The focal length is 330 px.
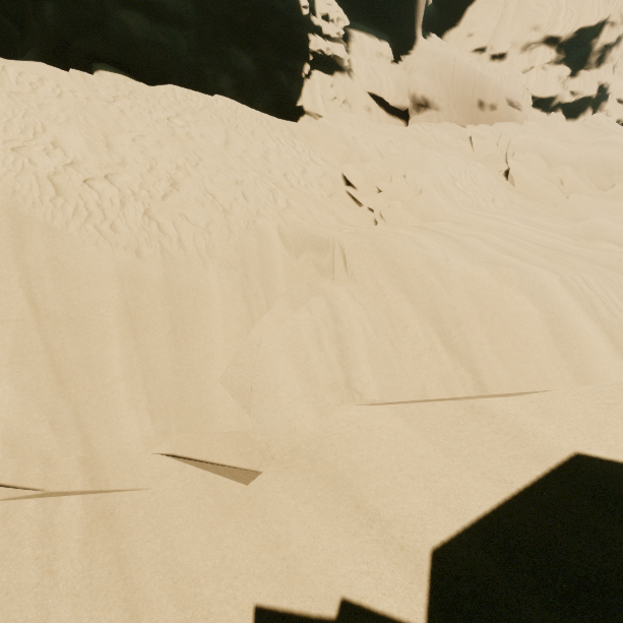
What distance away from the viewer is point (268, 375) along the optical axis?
13.0 ft

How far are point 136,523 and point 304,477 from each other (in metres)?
1.61

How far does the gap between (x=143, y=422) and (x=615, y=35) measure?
53.2 metres

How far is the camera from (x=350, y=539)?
2331mm

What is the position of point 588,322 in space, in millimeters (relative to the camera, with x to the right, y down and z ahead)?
(4281, 171, 5042)

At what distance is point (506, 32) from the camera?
99.5ft

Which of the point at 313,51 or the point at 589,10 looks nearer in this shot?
the point at 313,51

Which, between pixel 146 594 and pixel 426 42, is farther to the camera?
pixel 426 42

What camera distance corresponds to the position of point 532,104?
107 ft

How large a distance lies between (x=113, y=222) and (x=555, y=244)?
29.7ft

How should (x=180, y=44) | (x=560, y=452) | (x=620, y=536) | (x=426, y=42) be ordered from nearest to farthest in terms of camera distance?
1. (x=620, y=536)
2. (x=560, y=452)
3. (x=180, y=44)
4. (x=426, y=42)

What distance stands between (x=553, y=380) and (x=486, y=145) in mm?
13273

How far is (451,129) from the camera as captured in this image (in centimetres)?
1785

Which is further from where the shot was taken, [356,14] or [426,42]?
[426,42]

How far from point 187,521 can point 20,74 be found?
35.0 ft

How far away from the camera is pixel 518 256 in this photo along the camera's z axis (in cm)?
586

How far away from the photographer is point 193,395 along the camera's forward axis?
19.1 ft

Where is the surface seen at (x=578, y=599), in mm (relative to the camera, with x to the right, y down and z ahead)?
(1473, 1585, 1813)

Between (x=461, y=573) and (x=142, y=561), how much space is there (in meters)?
2.46

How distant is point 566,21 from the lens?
2951cm

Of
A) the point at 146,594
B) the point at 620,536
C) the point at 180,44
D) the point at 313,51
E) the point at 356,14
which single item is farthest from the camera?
the point at 356,14

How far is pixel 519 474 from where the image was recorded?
92.8 inches

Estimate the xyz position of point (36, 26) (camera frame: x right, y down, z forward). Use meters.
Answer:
(-11.02, -11.38, 12.86)
